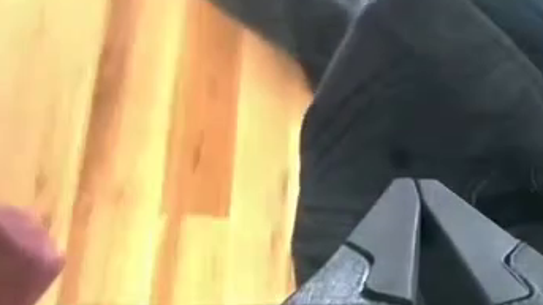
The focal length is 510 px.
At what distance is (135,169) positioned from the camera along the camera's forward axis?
305mm

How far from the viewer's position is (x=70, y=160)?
0.288 m

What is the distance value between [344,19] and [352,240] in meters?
0.294

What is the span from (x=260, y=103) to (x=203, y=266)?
113 millimetres

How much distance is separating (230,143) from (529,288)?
29.0cm

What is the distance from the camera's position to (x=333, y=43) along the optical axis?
0.356 metres

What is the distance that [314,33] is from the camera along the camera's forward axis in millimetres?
358

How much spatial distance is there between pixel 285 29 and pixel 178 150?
116 mm

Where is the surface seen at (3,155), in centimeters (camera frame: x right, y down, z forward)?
(-12.4, 0.0, 27.2)

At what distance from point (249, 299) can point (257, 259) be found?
0.079 feet

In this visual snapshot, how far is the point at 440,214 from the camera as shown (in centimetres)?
8.3

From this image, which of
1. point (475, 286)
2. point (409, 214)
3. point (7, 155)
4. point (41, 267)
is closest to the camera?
point (475, 286)

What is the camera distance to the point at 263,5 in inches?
13.93

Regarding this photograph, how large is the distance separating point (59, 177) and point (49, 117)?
31mm

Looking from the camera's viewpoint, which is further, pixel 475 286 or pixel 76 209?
pixel 76 209

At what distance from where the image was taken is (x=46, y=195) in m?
0.279

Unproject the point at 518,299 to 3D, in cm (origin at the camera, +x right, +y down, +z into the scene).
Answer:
(2.8, 1.7, 5.6)

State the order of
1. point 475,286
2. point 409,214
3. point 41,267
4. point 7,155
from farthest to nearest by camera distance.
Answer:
1. point 7,155
2. point 41,267
3. point 409,214
4. point 475,286

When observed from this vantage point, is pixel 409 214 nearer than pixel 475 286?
No

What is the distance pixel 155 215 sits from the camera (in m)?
0.307

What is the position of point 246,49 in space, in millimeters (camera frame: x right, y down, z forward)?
(-16, -72, 362)

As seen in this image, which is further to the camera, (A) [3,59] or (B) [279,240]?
(B) [279,240]

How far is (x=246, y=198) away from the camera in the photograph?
34.1 centimetres
